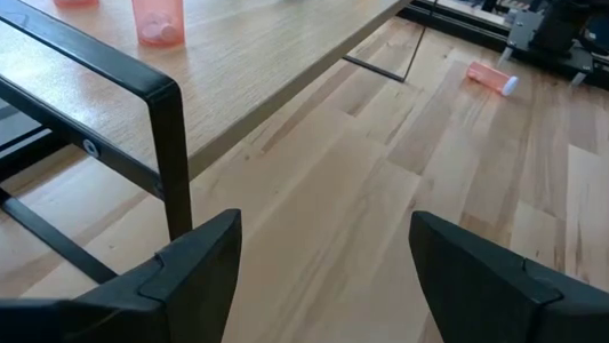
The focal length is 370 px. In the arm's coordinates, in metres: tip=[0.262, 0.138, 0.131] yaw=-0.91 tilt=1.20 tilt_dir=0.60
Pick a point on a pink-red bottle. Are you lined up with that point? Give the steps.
Pink-red bottle: at (163, 23)
Spot straight below the gripper: below the picture
Error right in the picture ≈ -0.078 m
Error up in the picture ≈ 0.107 m
Picture right, in the arm's axes = (cos(yaw), sin(yaw)) = (cos(-0.91), sin(-0.91)) = (0.614, -0.790)
Picture up, in the arm's axes = (-sin(yaw), cos(yaw)) = (0.790, 0.614)
Move = error right · picture right + error up · picture up = -0.078 · (0.614, -0.790) + 0.107 · (0.790, 0.614) = (0.037, 0.127) m
Target = tip + move = (0.262, 0.138) + (0.037, 0.127) = (0.299, 0.265) m
Distance to move = √(0.037² + 0.127²) = 0.132 m
Lined up (within 0.02 m)? 0.132 ≥ 0.02, so no
